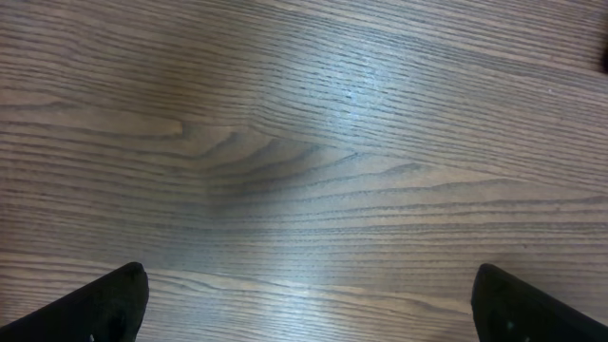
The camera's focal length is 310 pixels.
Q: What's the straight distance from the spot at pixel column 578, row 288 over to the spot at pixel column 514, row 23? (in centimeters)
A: Roughly 26.4 centimeters.
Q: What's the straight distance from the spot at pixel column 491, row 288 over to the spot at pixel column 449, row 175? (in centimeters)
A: Roughly 19.1 centimeters.
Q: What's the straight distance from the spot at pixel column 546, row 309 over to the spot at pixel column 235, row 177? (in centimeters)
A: Roughly 20.6 centimeters.
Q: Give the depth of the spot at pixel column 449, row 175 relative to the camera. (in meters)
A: Roughly 0.257 meters.
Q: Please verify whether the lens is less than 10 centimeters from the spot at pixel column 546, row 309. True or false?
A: True.
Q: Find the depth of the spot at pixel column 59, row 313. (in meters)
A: Roughly 0.063 meters.
